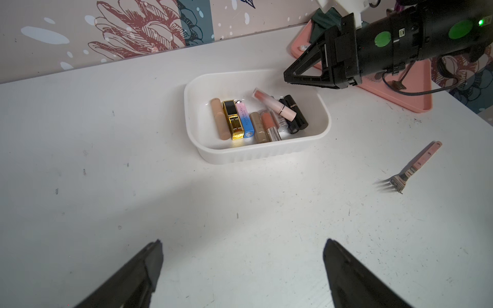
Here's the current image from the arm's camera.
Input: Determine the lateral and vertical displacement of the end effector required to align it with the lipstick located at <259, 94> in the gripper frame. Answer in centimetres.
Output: right by 3.1 centimetres, up by 2.6 centimetres
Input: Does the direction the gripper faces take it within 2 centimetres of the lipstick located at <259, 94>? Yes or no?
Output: no
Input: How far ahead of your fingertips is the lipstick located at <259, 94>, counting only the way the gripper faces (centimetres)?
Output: roughly 29.0 centimetres
